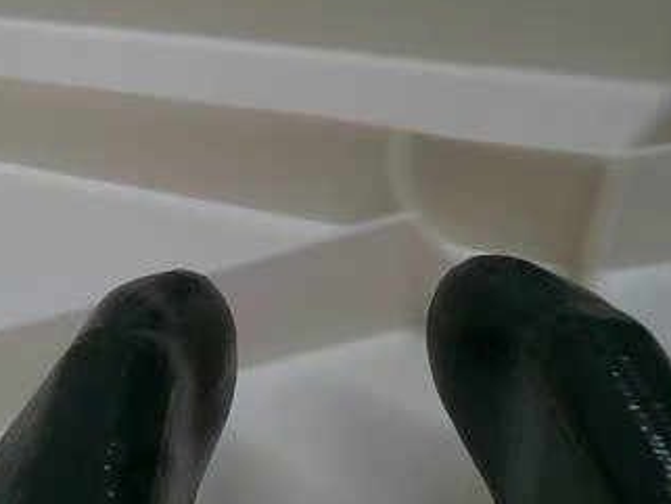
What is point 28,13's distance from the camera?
0.221 meters

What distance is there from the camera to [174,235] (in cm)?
16.9

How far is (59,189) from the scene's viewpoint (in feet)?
0.608

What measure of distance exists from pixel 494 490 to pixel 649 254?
71mm

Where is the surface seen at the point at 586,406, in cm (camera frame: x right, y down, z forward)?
(2.0, 1.2, 6.9)

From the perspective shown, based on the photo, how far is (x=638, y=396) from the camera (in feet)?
0.222

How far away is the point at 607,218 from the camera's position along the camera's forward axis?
14.5cm

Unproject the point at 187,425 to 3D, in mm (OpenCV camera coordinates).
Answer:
(-14, 16, 78)

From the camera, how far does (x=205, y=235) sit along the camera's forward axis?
6.57 inches

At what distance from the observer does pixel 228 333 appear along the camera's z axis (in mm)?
94

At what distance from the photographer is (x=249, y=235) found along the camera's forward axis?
164 mm

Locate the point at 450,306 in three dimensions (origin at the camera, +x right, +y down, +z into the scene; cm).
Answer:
(1.2, 0.6, 9.4)

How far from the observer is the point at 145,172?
0.598 feet
